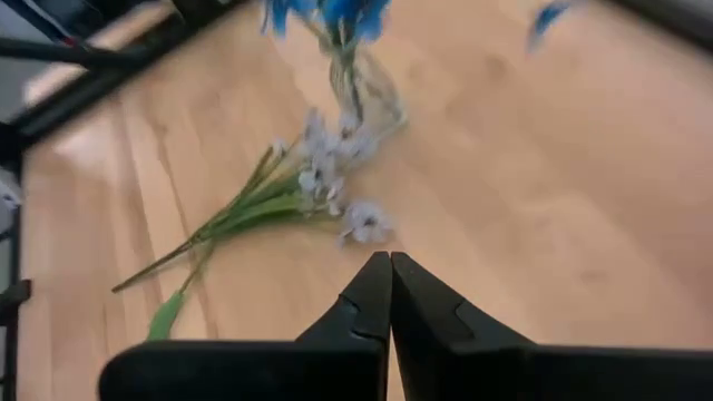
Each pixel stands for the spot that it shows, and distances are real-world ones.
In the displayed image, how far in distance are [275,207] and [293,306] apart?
94 millimetres

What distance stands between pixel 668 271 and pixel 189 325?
0.396 metres

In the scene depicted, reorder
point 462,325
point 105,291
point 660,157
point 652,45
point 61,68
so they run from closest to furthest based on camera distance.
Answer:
point 462,325 < point 660,157 < point 652,45 < point 105,291 < point 61,68

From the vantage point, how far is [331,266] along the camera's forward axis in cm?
32.7

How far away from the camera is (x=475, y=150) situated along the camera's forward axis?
333 millimetres

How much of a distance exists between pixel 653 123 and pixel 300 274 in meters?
0.327

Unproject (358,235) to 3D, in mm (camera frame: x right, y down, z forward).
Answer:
(-1, 28, 307)

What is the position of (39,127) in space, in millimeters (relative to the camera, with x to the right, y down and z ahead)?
(-504, -118, 565)

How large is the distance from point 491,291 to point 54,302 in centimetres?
47.7

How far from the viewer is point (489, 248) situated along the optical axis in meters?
0.291

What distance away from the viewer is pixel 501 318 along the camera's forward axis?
26.7cm

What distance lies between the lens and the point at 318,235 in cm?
34.4

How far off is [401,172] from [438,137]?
0.050 m

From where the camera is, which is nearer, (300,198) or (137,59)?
(300,198)

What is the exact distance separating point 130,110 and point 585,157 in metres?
0.586

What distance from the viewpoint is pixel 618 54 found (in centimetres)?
33.2

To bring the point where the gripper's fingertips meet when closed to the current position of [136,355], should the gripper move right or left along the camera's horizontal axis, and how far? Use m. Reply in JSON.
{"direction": "left", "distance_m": 0.032}

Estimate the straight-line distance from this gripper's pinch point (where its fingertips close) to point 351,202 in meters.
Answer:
0.217

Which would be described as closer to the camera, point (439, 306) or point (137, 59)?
point (439, 306)

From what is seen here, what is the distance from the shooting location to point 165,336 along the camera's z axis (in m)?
0.346

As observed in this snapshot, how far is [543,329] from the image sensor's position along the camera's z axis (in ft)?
0.839

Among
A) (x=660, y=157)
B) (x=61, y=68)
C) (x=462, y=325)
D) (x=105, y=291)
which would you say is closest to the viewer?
(x=462, y=325)

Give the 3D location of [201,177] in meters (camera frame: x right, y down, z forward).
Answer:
(-0.187, -0.029, 0.427)

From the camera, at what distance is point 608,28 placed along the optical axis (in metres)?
0.347

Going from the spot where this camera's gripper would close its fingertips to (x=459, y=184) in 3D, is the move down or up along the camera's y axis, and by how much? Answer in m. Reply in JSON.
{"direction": "up", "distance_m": 0.035}

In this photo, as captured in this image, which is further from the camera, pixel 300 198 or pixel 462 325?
pixel 300 198

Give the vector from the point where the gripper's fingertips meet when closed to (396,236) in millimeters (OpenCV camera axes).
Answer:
(22, 12, 211)
